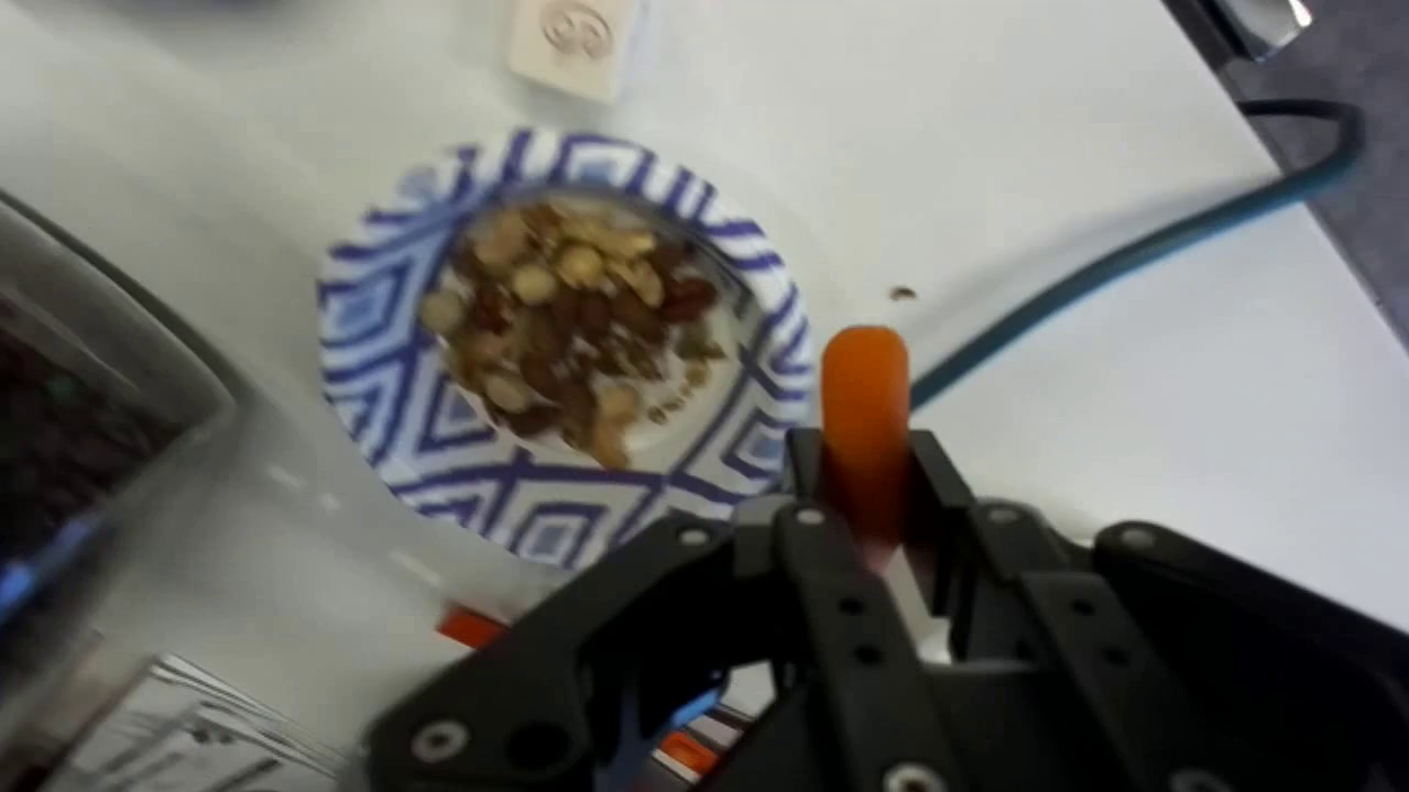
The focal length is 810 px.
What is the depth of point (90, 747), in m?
0.401
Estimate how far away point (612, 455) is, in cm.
29.5
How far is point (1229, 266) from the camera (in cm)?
25.4
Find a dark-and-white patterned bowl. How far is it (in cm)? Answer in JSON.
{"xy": [515, 487], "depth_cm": 28.7}
